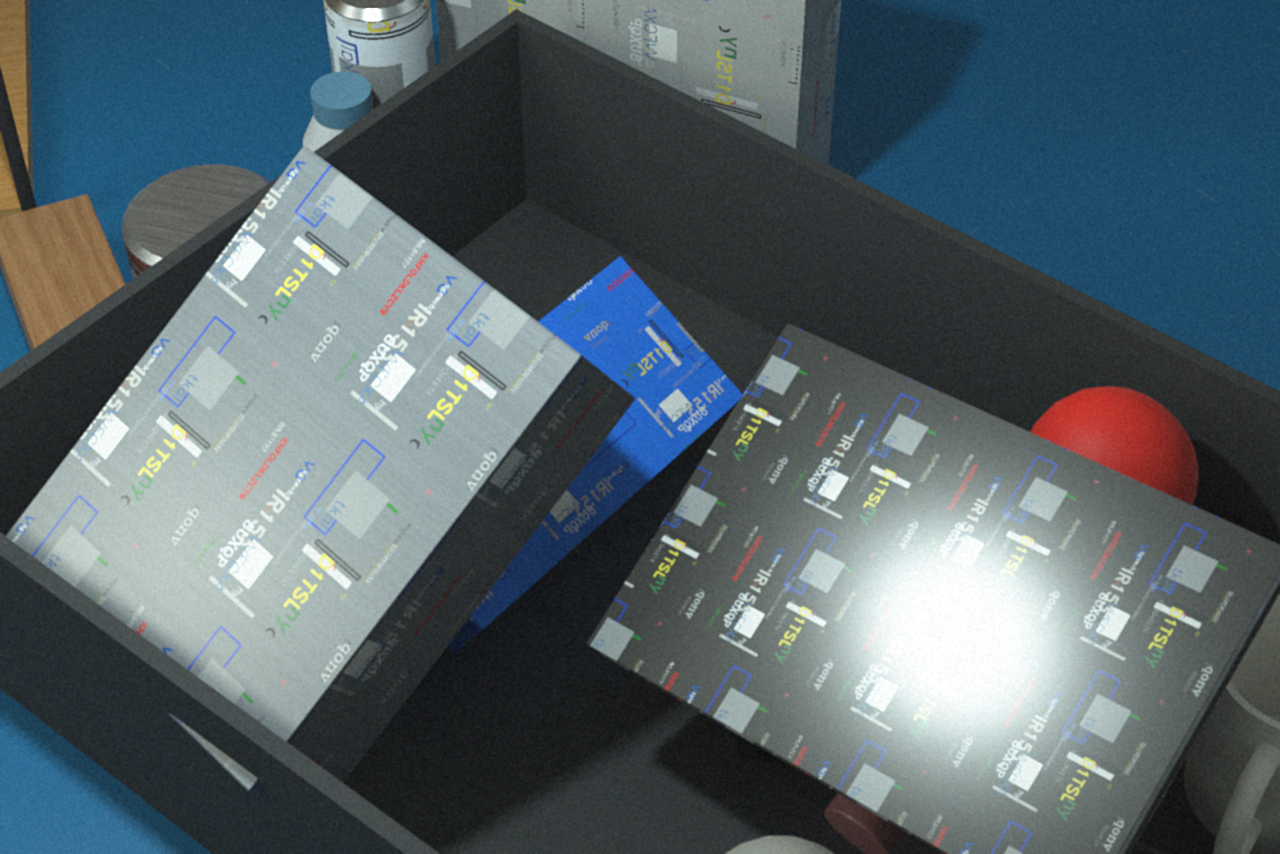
**How broad is the box near x=321, y=466?
1) 0.172 m 2) 0.274 m 3) 0.067 m 4) 0.107 m**
1

**What distance separates the box near x=321, y=466 from the camera?
1) 0.453 m 2) 0.871 m 3) 1.675 m**
2

